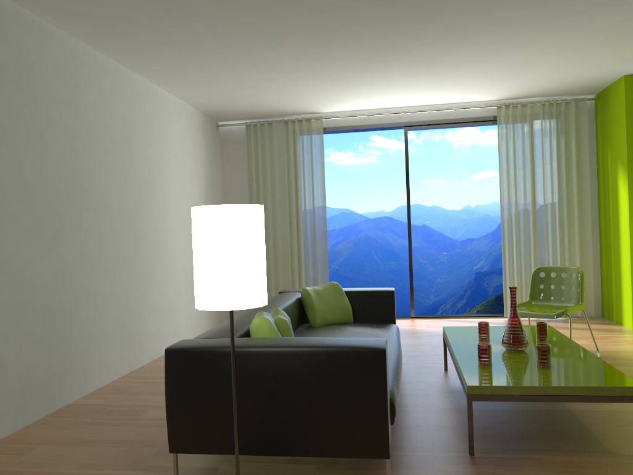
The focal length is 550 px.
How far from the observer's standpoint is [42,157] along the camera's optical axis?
12.0 feet

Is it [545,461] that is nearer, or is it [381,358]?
[381,358]

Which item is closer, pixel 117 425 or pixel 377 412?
pixel 377 412

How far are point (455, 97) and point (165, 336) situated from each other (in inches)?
163

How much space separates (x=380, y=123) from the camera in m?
6.94

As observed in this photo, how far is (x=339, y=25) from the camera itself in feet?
13.2

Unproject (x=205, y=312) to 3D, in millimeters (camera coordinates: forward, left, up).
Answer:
(6486, 1313, -881)

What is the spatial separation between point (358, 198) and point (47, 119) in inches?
386

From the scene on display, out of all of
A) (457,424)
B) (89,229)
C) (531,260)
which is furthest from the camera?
(531,260)

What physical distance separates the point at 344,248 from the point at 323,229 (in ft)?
20.3

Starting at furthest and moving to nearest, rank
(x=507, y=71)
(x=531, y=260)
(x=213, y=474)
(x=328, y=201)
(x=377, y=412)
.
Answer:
(x=328, y=201)
(x=531, y=260)
(x=507, y=71)
(x=213, y=474)
(x=377, y=412)

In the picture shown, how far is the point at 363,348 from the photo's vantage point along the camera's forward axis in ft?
7.75

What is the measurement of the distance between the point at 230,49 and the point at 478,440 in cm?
339

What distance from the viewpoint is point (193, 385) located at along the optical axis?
97.2 inches

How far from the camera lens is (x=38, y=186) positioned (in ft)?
11.8

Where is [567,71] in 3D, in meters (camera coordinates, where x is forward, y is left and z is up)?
(5.44, -2.49, 1.65)

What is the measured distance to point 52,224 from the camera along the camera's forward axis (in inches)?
146

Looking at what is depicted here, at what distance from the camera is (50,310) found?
3672 mm

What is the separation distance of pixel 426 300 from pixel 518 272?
650 centimetres

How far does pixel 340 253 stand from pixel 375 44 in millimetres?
8868

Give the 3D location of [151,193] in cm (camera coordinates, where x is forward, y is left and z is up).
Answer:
(519, 157, 42)

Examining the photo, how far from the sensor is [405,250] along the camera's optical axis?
1303 cm

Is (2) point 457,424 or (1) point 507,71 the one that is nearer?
(2) point 457,424
